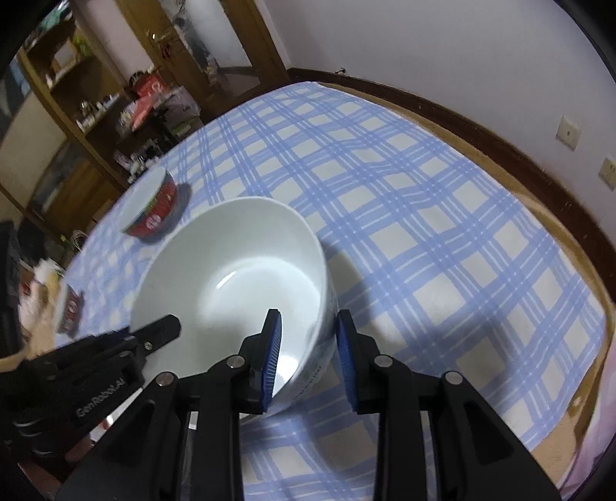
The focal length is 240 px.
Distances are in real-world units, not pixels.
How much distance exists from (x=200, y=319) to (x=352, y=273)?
134 millimetres

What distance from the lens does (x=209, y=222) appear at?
172 millimetres

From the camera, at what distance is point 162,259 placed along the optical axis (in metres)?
0.166

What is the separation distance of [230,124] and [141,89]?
4.991ft

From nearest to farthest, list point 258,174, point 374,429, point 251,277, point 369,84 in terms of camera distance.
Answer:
1. point 374,429
2. point 251,277
3. point 258,174
4. point 369,84

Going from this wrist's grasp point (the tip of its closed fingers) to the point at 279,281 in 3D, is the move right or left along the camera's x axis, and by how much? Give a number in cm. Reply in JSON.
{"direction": "left", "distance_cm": 2.3}

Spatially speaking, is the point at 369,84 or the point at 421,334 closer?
the point at 421,334

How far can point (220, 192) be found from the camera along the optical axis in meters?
0.272

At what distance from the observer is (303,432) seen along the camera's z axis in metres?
0.128

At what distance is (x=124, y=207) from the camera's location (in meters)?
0.285

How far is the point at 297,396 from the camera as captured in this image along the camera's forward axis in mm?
111

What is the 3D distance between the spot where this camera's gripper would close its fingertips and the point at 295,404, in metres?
0.066

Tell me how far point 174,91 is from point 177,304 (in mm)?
1576

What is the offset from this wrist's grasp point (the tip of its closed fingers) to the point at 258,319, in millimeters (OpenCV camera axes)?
(-38, 12, 44)

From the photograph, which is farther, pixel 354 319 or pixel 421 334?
pixel 354 319

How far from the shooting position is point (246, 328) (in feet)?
0.568

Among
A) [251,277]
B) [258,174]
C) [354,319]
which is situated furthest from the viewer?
[258,174]

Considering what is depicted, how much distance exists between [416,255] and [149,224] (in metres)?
0.299

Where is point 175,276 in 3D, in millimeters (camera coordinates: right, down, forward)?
(-110, 17, 176)

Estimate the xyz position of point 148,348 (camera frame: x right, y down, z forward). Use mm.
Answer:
(-104, 60, 121)

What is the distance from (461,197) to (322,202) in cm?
13.3

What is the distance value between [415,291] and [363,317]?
4.1 centimetres

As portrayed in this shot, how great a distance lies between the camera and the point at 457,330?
0.426ft

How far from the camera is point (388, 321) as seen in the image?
0.486ft

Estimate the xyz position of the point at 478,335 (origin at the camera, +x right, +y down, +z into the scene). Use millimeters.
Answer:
(115, 53, 123)

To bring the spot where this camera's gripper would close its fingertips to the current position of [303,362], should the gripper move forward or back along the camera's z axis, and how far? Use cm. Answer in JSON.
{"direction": "back", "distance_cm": 3.3}

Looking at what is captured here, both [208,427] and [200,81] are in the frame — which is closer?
[208,427]
